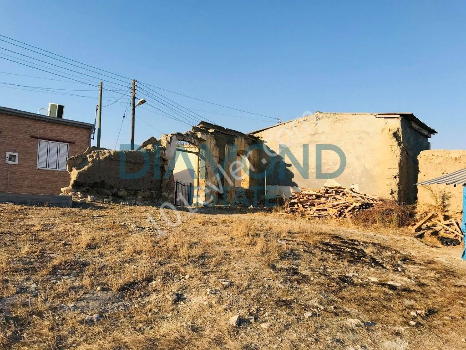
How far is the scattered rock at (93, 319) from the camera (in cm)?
304.3
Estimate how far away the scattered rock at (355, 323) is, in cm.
323.8
